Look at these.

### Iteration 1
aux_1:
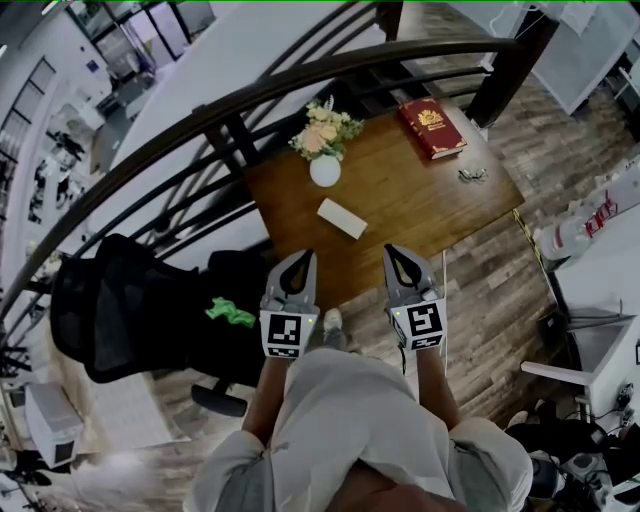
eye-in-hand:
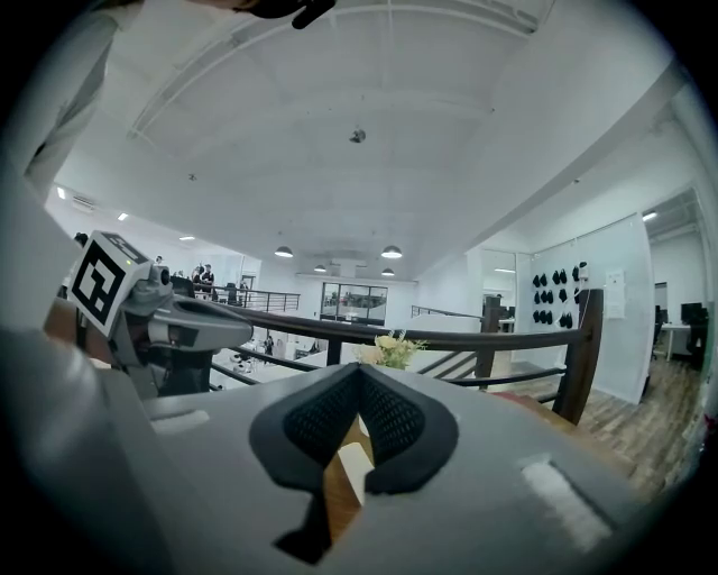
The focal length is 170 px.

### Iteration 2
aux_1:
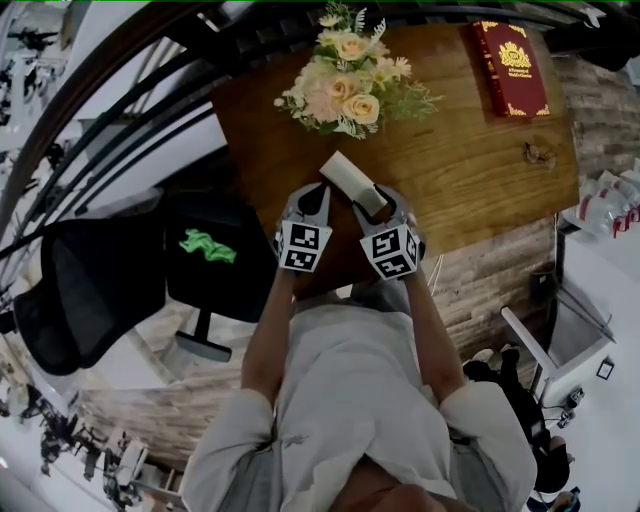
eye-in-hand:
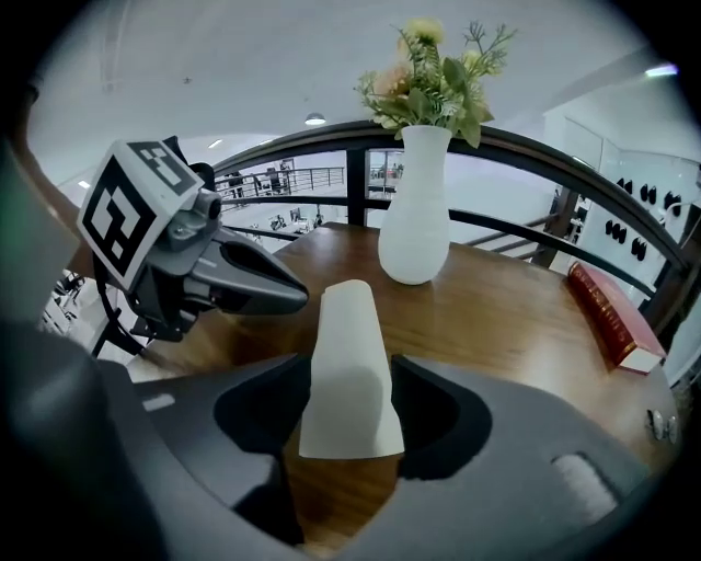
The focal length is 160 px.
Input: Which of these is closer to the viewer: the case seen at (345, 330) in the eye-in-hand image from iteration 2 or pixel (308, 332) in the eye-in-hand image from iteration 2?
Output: Should be the case seen at (345, 330) in the eye-in-hand image from iteration 2.
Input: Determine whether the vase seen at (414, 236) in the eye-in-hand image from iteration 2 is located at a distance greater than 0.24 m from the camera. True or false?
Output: false
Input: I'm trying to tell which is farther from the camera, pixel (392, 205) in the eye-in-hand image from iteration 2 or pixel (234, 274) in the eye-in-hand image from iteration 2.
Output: Farther: pixel (392, 205) in the eye-in-hand image from iteration 2
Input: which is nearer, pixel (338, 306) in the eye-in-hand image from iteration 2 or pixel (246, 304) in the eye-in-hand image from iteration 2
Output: Pixel (246, 304) in the eye-in-hand image from iteration 2 is in front.
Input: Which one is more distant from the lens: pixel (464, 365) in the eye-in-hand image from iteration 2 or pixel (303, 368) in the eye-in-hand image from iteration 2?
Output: That's pixel (464, 365) in the eye-in-hand image from iteration 2.
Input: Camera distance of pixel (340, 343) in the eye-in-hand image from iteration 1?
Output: 0.72 m, roughly.
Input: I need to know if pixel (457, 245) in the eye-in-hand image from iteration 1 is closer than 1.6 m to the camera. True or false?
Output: false
